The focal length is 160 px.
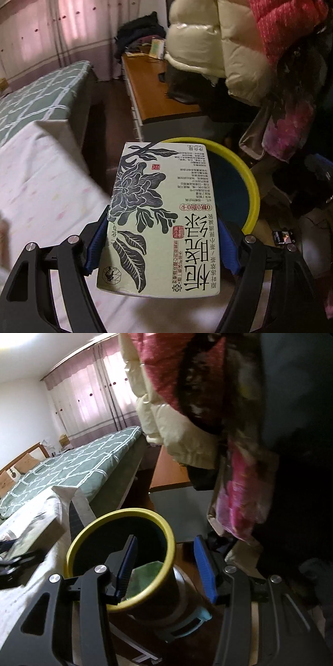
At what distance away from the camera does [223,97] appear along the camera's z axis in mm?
381

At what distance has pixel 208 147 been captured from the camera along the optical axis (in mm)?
318

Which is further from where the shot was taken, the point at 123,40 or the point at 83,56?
the point at 83,56

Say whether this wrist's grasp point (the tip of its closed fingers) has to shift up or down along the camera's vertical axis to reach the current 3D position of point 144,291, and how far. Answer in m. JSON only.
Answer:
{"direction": "down", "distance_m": 0.028}

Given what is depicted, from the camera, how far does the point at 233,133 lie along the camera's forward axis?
53.3cm

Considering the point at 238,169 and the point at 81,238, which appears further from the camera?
the point at 238,169

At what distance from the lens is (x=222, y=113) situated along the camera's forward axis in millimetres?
424

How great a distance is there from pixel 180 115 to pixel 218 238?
584 mm

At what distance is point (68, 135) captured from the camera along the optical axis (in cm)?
38.7

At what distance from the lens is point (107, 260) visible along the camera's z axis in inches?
2.83

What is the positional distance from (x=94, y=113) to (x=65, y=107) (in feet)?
3.662

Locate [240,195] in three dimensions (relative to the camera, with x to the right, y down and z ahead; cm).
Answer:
(14.4, 5.6, 27.9)

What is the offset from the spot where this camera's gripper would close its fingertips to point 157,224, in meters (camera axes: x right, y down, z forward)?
(0.001, -0.002, -0.041)

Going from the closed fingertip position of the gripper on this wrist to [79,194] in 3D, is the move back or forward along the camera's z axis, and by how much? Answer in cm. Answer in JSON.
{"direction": "forward", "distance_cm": 5.2}

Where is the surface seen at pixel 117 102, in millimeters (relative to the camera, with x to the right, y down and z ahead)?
(-637, -849, 1903)

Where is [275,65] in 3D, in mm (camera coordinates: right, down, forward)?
(188, -171, 178)

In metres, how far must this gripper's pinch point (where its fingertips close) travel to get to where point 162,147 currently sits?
0.053

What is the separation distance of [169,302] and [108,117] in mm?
1864

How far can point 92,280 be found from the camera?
118 millimetres

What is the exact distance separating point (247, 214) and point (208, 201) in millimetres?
181

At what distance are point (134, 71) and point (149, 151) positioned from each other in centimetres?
112.6

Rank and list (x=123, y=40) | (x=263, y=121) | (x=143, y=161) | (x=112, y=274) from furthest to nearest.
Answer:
(x=123, y=40), (x=263, y=121), (x=143, y=161), (x=112, y=274)

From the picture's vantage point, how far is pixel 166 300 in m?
0.112

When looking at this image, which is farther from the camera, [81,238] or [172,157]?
[172,157]

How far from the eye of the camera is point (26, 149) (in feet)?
0.709

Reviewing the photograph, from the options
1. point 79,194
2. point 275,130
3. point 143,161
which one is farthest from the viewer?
point 275,130

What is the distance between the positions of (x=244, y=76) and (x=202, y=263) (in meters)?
0.299
